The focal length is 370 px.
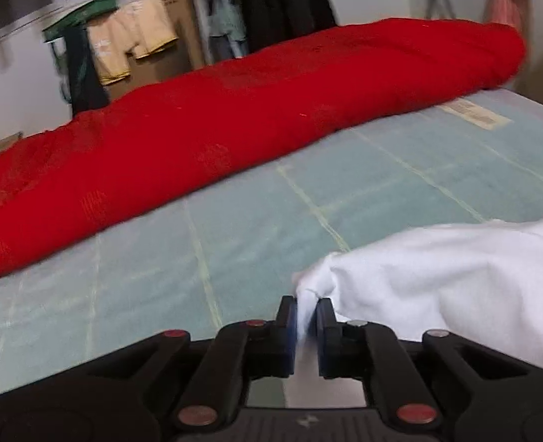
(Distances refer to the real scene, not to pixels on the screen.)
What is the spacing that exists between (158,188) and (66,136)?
34.8 cm

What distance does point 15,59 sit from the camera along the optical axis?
5.696 feet

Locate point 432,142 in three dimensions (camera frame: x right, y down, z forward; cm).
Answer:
(26.1, -12.9, 56.3)

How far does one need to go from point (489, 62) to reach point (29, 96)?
7.732ft

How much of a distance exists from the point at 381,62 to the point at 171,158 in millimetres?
436

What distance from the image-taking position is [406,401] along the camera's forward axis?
6.1 centimetres

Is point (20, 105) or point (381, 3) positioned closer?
point (20, 105)

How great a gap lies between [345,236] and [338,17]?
2235 millimetres

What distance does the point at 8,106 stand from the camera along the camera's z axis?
184.6 cm

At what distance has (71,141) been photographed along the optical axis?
683 mm

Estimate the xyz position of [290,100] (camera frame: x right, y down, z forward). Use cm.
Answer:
(3.0, -20.4, 61.4)

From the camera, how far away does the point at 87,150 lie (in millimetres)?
602

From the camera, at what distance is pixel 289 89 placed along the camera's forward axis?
0.625m

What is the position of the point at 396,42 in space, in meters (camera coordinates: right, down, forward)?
(0.264, -0.388, 0.712)

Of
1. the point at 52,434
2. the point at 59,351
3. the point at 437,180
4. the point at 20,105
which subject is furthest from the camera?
the point at 20,105

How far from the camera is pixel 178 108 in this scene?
0.646 metres

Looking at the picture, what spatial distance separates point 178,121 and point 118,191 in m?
0.158

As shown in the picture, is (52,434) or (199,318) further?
(199,318)

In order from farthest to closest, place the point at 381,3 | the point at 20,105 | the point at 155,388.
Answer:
the point at 381,3
the point at 20,105
the point at 155,388

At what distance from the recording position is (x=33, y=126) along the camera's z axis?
1.961 metres

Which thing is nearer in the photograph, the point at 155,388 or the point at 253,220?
the point at 155,388

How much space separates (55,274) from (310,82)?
53.2 centimetres

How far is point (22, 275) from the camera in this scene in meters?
0.519
